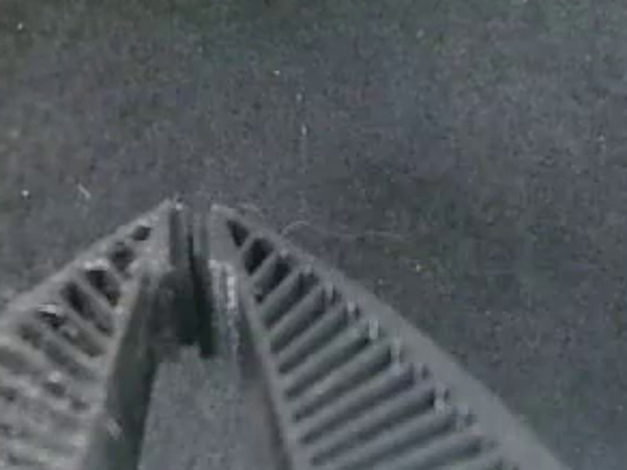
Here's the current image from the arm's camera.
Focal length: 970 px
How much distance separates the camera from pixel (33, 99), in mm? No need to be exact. 176
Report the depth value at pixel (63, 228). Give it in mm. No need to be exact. 172
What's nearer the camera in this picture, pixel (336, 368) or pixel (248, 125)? pixel (336, 368)
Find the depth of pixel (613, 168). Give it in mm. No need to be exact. 184
